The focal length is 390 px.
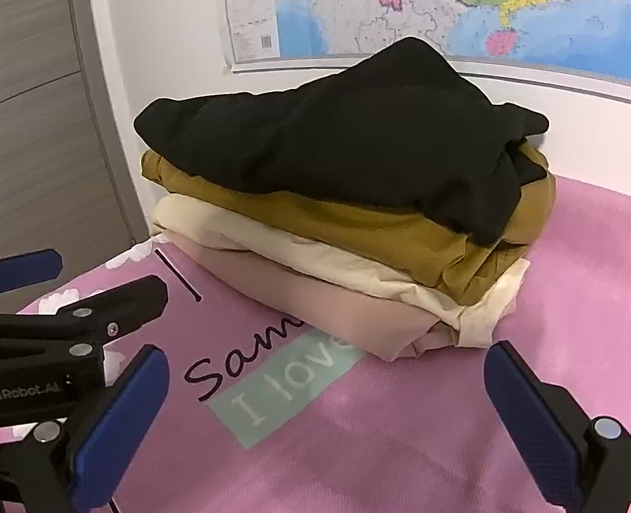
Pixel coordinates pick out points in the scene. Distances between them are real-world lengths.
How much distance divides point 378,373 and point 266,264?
12.4 centimetres

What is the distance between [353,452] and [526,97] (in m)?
0.355

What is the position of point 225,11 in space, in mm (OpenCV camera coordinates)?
(-167, -442, 608)

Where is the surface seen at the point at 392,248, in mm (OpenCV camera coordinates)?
(45, -5, 229)

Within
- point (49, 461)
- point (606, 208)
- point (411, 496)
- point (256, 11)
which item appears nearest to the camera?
point (49, 461)

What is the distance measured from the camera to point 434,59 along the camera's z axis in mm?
340

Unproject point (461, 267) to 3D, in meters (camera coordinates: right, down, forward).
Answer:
(0.083, 0.006, 0.215)

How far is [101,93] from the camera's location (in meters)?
1.071

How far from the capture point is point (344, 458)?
0.190 metres

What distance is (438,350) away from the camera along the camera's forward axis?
24.5cm

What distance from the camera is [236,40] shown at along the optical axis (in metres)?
0.627

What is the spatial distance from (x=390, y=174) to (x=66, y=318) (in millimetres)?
182

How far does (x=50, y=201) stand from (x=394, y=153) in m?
1.271

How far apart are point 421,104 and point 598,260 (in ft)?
0.686

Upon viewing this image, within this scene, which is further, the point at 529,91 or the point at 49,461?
the point at 529,91

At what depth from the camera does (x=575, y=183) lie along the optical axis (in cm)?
33.1

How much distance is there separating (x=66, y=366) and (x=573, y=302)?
309mm

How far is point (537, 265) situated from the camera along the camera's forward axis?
0.301 metres

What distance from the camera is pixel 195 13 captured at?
677 millimetres

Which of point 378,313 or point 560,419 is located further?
point 378,313

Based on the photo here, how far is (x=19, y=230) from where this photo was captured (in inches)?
41.04

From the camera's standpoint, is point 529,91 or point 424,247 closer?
point 424,247

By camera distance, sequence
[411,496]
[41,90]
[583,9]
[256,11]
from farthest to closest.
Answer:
[41,90] > [256,11] > [583,9] > [411,496]
